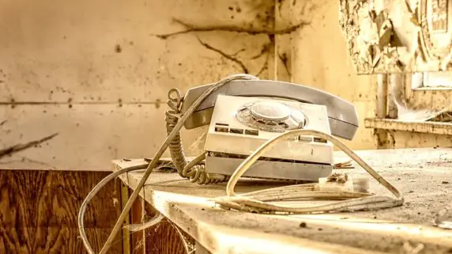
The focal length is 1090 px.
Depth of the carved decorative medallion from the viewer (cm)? about 113 centimeters
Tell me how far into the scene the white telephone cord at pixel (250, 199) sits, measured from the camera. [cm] about 135 centimeters
